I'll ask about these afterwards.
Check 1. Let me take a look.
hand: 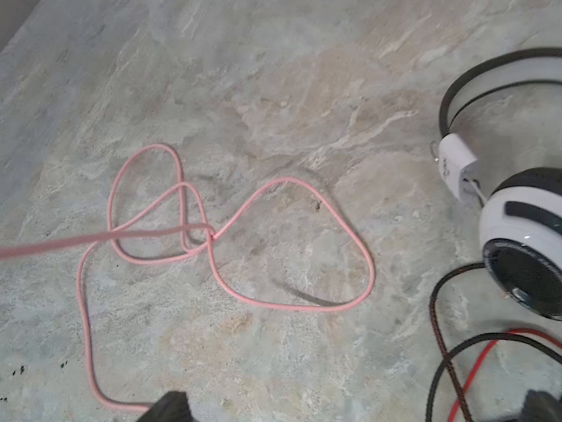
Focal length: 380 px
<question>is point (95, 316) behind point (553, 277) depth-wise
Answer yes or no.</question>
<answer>yes</answer>
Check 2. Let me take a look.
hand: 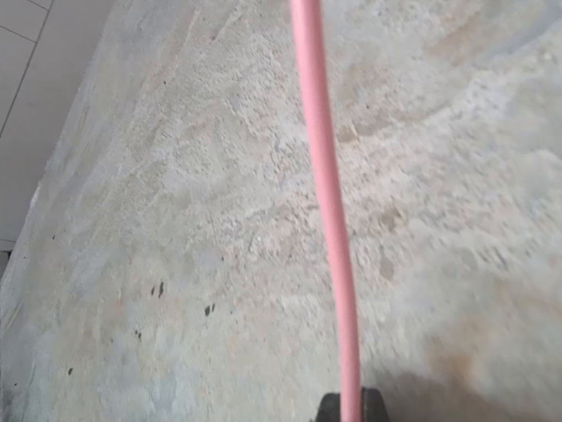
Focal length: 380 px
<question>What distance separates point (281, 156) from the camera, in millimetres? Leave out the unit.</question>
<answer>154</answer>
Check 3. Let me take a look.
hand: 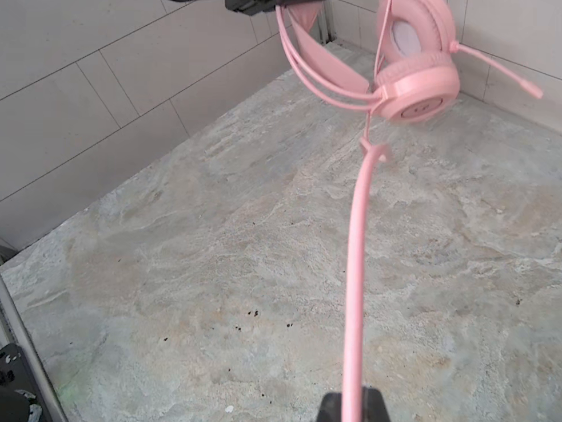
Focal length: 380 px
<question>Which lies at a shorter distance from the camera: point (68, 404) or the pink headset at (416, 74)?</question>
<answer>pink headset at (416, 74)</answer>
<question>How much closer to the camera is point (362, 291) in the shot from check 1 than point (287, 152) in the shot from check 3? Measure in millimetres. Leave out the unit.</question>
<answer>340</answer>
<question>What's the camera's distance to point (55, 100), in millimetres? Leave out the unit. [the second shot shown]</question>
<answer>528</answer>
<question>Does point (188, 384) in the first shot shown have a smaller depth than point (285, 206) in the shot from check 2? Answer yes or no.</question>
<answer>no</answer>
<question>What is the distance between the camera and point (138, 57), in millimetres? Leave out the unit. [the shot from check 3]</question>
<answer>696</answer>
